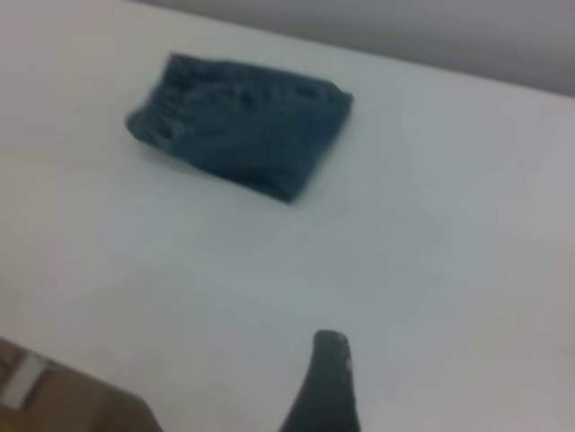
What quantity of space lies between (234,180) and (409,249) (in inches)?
8.74

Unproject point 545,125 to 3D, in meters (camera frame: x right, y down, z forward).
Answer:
(0.323, -0.116, 0.678)

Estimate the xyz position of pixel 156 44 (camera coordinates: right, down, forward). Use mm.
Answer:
(-191, -265, 832)

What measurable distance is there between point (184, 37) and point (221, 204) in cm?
33.0

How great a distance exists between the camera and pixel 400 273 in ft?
1.920

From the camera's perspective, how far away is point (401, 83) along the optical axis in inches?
29.38

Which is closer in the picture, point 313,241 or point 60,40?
point 313,241

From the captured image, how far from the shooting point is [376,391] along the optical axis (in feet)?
1.707

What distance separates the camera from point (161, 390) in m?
0.537

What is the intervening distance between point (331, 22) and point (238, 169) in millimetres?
369

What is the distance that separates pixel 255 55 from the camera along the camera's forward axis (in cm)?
80.6

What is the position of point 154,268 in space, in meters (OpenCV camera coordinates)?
(-0.143, 0.055, 0.611)

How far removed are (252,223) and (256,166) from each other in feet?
0.237

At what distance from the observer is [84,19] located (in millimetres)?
878

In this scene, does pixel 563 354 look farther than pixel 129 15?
No

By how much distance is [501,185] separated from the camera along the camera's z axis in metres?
0.639

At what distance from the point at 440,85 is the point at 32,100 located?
22.55 inches

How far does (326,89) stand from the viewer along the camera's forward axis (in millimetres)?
711

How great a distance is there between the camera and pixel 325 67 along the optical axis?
30.60 inches

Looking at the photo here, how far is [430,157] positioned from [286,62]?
0.261 metres
